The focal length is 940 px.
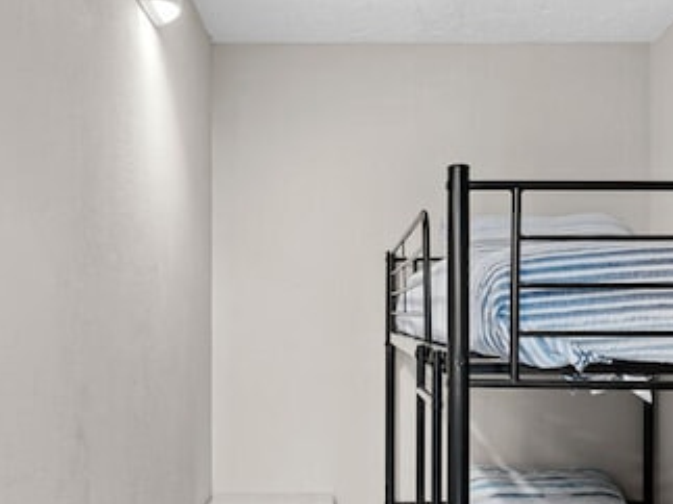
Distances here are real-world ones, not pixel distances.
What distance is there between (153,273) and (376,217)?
135 cm

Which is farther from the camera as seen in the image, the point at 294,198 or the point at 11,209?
the point at 294,198

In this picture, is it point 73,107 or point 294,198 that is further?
point 294,198

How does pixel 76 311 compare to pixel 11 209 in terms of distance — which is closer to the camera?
pixel 11 209

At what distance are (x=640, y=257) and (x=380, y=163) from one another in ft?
6.69

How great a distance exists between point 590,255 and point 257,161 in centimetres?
212

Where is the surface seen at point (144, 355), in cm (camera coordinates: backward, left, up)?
(-236, 48, -26)

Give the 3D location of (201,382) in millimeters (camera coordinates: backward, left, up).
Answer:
(-3326, 480, -463)

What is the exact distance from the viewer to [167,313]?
2.69 metres

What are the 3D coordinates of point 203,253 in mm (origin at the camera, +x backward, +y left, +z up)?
(-3414, 480, -6)

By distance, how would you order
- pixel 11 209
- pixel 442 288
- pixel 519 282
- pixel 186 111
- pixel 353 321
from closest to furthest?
pixel 11 209
pixel 519 282
pixel 442 288
pixel 186 111
pixel 353 321

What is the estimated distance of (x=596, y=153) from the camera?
368cm

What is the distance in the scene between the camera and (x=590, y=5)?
3.27 meters

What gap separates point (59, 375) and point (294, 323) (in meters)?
2.01

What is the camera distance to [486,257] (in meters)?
2.02

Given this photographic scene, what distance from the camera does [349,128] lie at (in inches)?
145

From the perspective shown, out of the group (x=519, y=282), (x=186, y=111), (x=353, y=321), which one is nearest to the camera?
(x=519, y=282)

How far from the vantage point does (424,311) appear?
2.31 metres

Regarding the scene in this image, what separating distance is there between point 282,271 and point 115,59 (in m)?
1.64

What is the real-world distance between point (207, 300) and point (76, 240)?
1728 mm

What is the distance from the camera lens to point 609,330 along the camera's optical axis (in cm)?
168

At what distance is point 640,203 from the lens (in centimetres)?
374

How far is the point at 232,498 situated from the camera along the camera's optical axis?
138 inches
